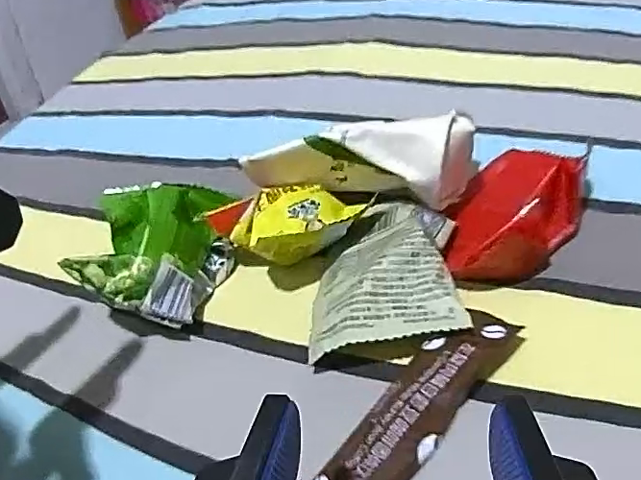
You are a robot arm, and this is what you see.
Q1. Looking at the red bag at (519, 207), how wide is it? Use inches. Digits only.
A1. 2.0

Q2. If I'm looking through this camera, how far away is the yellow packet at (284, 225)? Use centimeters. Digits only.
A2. 21.8

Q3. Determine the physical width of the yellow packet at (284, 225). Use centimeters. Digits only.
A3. 3.7

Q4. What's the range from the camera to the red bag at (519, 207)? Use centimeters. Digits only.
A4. 21.5

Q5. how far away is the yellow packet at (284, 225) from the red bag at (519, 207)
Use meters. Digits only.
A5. 0.087

